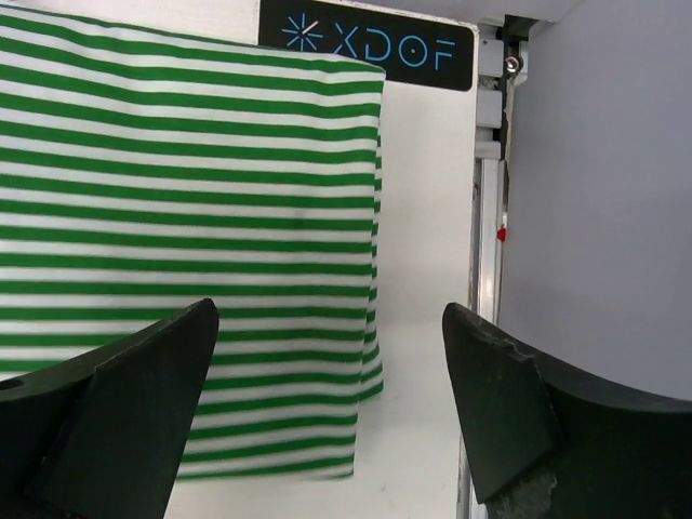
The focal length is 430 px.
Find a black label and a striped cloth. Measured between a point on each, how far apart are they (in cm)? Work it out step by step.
Black label: pixel (426, 53), depth ≈ 22.3 cm
Striped cloth: pixel (178, 170), depth ≈ 17.9 cm
Gap in the image plane ≈ 13.4 cm
Depth gap = 22.3 − 17.9 = 4.4 cm
Straight-line distance = √(gap in the image plane² + depth gap²) = √(13.4² + 4.4²) = 14.1 cm
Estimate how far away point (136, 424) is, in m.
0.09
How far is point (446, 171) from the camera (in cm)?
22.5
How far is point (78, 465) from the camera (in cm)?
7.4
